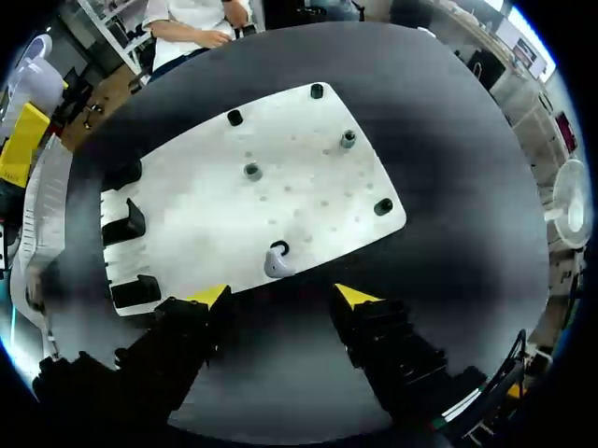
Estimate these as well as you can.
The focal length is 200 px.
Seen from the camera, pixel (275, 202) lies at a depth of 145mm.
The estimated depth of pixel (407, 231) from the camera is 138mm.
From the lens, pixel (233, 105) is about 175mm away.
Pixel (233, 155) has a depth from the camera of 155mm.
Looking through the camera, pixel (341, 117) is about 156mm away.
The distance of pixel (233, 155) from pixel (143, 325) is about 189mm.
